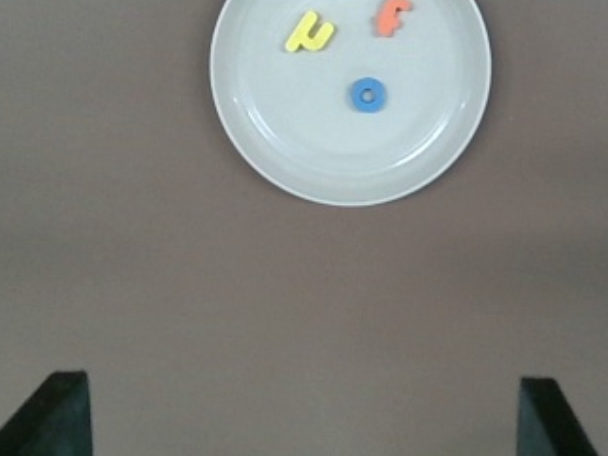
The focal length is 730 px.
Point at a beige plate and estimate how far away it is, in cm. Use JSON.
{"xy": [319, 153], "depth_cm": 54.7}
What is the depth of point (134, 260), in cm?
57.5
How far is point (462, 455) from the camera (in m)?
0.606
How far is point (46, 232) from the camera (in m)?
0.571
